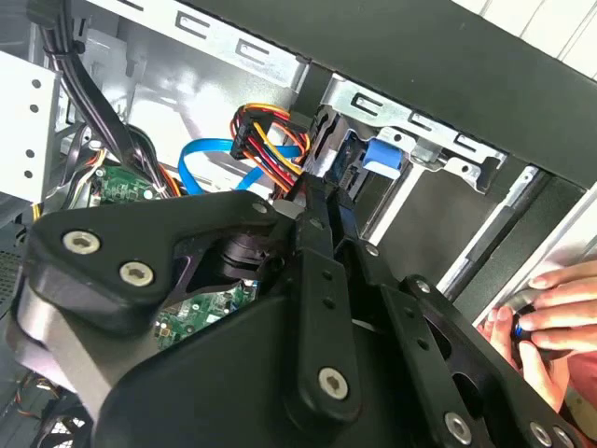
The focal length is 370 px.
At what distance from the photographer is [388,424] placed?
0.07 metres

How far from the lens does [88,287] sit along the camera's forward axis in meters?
0.06

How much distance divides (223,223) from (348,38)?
0.265ft

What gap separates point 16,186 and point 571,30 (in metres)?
0.38

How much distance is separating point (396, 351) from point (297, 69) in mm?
103

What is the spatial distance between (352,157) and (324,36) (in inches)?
2.32

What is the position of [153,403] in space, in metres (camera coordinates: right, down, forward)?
(-0.021, 0.026, 0.053)

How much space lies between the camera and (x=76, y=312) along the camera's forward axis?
6.5 centimetres

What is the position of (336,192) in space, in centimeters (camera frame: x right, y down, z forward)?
(1.7, -1.2, 15.6)

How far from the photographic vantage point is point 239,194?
111 mm

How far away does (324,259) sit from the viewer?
9.7cm

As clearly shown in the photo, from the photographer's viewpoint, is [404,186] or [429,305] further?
[404,186]

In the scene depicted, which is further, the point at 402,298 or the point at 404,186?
the point at 404,186

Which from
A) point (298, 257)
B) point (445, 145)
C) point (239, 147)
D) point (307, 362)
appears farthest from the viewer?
point (239, 147)

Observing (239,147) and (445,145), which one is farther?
(239,147)

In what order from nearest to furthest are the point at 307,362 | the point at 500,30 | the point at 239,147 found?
the point at 307,362 → the point at 500,30 → the point at 239,147

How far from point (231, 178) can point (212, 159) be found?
0.02m

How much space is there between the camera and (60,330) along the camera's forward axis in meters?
0.07

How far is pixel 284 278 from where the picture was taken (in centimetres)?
9.5

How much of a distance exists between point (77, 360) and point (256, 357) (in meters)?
0.03

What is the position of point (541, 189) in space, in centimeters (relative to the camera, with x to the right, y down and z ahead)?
(10.6, -1.4, 15.8)

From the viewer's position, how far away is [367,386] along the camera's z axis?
7.4cm

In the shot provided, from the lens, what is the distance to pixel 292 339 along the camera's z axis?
2.79 inches
